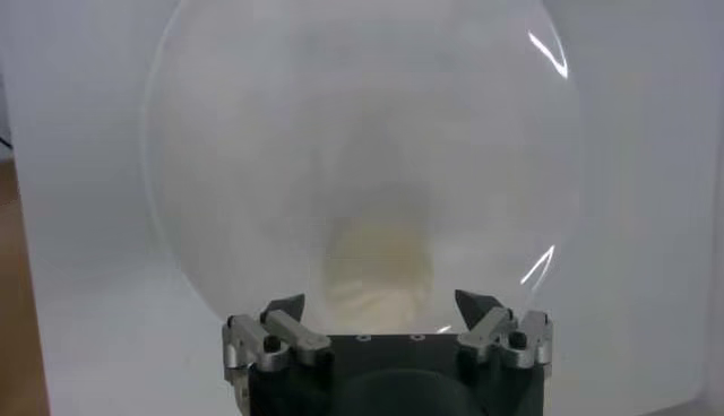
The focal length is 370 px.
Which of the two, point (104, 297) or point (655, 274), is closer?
point (104, 297)

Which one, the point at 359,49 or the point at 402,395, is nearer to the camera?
the point at 402,395

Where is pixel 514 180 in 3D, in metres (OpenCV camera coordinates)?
(0.121, -0.028, 0.303)

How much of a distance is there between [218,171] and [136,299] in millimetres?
98

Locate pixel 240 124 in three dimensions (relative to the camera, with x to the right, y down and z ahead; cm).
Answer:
(-8.1, -5.9, 24.3)

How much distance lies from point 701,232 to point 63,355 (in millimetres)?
562

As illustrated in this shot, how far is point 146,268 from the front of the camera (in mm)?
239

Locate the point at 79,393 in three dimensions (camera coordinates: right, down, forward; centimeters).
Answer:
(-18.2, 11.5, 23.6)

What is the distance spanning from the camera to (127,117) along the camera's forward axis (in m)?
0.229

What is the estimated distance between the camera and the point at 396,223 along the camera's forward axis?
28.1cm

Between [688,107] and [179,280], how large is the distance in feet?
1.552

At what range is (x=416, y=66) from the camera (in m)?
0.270

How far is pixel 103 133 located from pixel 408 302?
0.775ft

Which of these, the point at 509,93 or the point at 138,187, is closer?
the point at 138,187

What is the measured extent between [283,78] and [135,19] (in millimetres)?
93

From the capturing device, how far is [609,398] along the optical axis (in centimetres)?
37.0

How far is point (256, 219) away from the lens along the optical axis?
0.253m

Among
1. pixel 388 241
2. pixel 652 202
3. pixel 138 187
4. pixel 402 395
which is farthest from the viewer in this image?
pixel 652 202

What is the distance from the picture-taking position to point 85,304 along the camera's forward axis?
232mm

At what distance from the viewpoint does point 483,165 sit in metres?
0.295

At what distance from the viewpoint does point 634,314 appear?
1.207 feet

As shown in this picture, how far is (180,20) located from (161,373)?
22.8cm

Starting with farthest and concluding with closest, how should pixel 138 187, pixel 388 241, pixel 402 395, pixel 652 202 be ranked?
pixel 652 202
pixel 388 241
pixel 138 187
pixel 402 395
